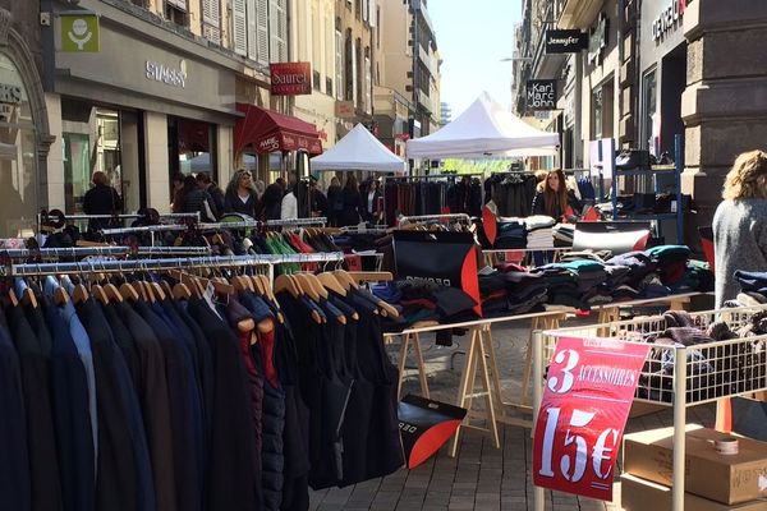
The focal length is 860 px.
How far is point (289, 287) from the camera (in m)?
3.74
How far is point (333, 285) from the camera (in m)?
3.86
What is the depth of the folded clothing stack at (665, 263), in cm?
589.1
